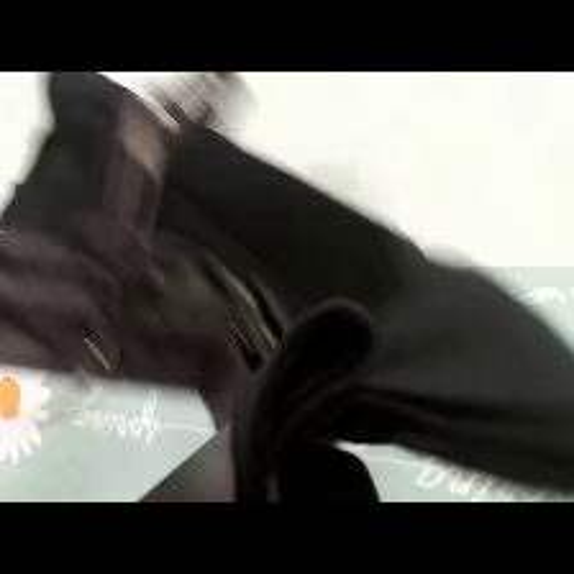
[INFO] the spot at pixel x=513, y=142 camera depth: 405 millimeters
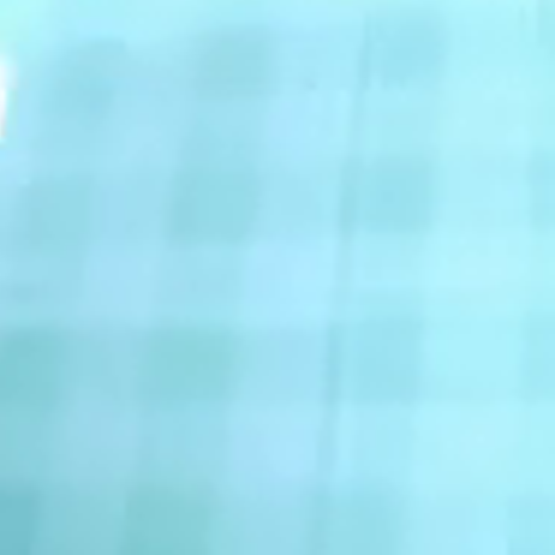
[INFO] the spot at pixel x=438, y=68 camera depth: 651 millimeters
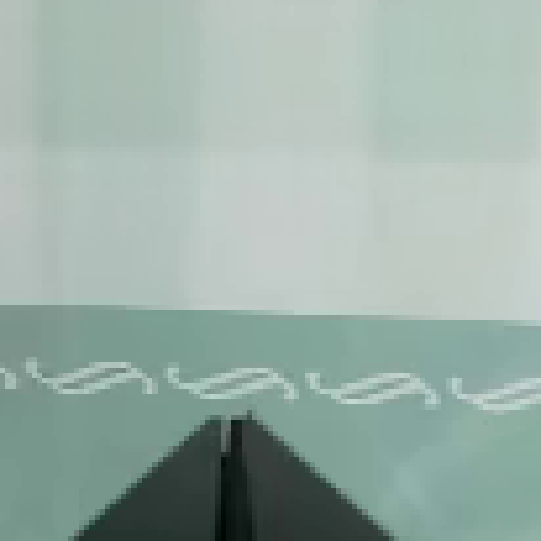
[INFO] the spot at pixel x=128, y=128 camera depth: 327 millimeters
